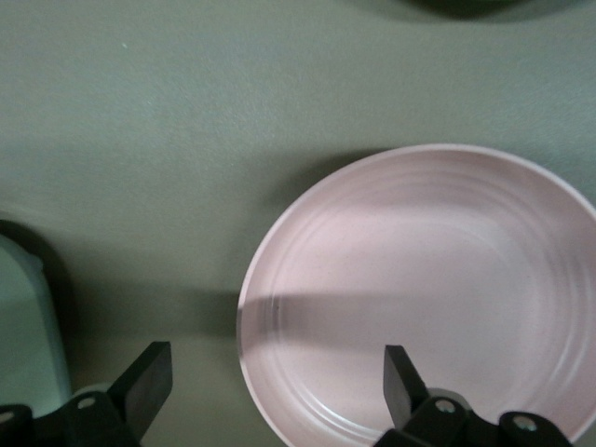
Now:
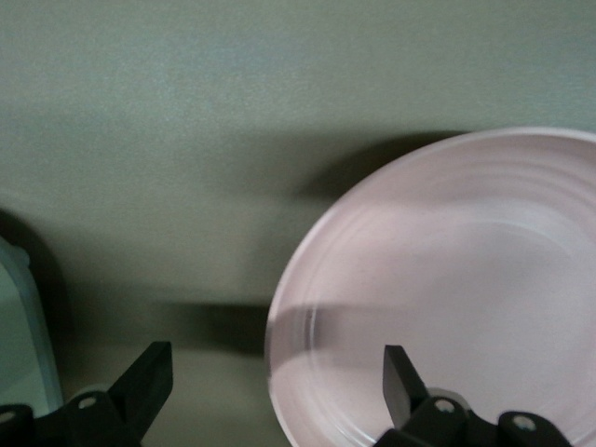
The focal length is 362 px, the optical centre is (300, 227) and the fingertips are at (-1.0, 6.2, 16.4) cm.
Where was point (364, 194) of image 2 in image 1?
[311, 200]
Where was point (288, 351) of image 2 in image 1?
[258, 337]
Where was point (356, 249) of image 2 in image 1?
[312, 247]
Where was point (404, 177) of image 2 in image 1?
[347, 186]
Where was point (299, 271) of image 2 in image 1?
[263, 266]
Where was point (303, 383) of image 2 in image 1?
[273, 366]
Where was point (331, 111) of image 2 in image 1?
[286, 135]
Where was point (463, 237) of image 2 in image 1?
[402, 236]
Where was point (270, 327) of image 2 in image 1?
[240, 315]
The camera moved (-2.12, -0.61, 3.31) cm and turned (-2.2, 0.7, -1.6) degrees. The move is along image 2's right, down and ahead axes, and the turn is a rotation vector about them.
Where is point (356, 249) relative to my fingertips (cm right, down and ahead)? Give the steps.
Same point in image 1: (312, 247)
Lens distortion: small
Without the rotation = (312, 247) rotated by (2.2, -0.7, 1.6) degrees = (307, 233)
Disparity in x = 307 - 356 = -49 px
Pixels from centre = 307 - 300 = 7 px
Depth = (focal length × move right - pixels from centre × move ahead) / disparity = (362 × (-2.12) - 7 × 3.31) / (-49) = (-767.44 - 23.17) / (-49) = -790.61 / (-49) = 16.1 cm
Right of the camera = (x - centre x) × depth / focal length = (356 - 300) × 16.1 / 362 = 2.5 cm
Down from the camera = (y - centre y) × depth / focal length = (249 - 227) × 16.1 / 362 = 1.0 cm
From the fingertips = (right, down, depth) - fingertips = (2.5, 1.0, 16.1) - (-1.0, 6.2, 16.4) = (3.5, -5.2, -0.3) cm
Between the fingers? no
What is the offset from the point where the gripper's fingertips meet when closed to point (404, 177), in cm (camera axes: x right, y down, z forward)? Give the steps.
Same point in image 1: (347, 186)
Lens distortion: small
Without the rotation = (347, 186) rotated by (2.2, -0.7, 1.6) degrees = (344, 173)
Disparity in x = 344 - 404 = -60 px
Pixels from centre = 344 - 300 = 44 px
Depth = (focal length × move right - pixels from centre × move ahead) / disparity = (362 × (-2.12) - 44 × 3.31) / (-60) = (-767.44 - 145.64) / (-60) = -913.08 / (-60) = 15.2 cm
Right of the camera = (x - centre x) × depth / focal length = (404 - 300) × 15.2 / 362 = 4.4 cm
Down from the camera = (y - centre y) × depth / focal length = (177 - 227) × 15.2 / 362 = -2.1 cm
From the fingertips = (right, down, depth) - fingertips = (4.4, -2.1, 15.2) - (-1.0, 6.2, 16.4) = (5.4, -8.3, -1.2) cm
Between the fingers? no
